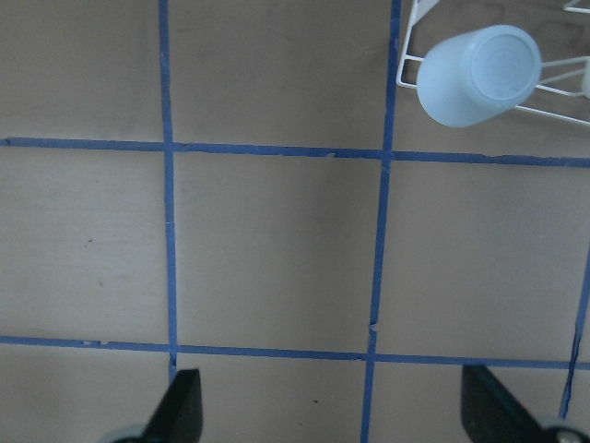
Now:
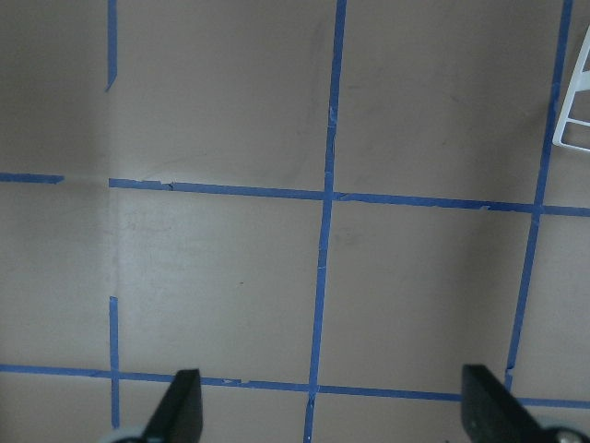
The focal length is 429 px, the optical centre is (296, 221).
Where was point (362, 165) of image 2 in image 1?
[201, 113]
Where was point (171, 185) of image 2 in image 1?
[7, 141]
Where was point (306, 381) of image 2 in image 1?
[166, 341]
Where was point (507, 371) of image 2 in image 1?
[370, 327]
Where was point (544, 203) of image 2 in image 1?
[393, 149]
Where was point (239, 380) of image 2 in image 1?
[98, 342]
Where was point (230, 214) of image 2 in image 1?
[71, 169]
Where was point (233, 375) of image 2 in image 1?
[92, 336]
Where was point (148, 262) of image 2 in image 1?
out of view
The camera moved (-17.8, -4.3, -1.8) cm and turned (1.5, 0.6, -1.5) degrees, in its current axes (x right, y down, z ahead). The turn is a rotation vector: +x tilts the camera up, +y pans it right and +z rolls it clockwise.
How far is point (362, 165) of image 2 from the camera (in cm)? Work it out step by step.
Same point in image 1: (201, 113)
Lens distortion: small
Corrected for the turn = (201, 113) rotated by (-1.5, -0.6, 1.5) degrees = (200, 122)
Shift in x = 200 - 362 = -162 px
Pixels from centre = 200 - 296 = -96 px
Depth = (focal length × move right - pixels from centre × move ahead) / shift = (429 × (-17.8) - (-96) × (-1.8)) / (-162) = (-7636.2 - 172.8) / (-162) = -7809 / (-162) = 48.2 cm
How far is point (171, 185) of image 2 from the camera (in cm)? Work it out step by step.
Same point in image 1: (7, 141)
Lens distortion: small
Corrected for the turn = (7, 141) rotated by (-1.5, -0.6, 1.5) degrees = (4, 144)
Shift in x = 4 - 171 = -167 px
Pixels from centre = 4 - 296 = -292 px
Depth = (focal length × move right - pixels from centre × move ahead) / shift = (429 × (-17.8) - (-292) × (-1.8)) / (-167) = (-7636.2 - 525.6) / (-167) = -8161.8 / (-167) = 48.9 cm
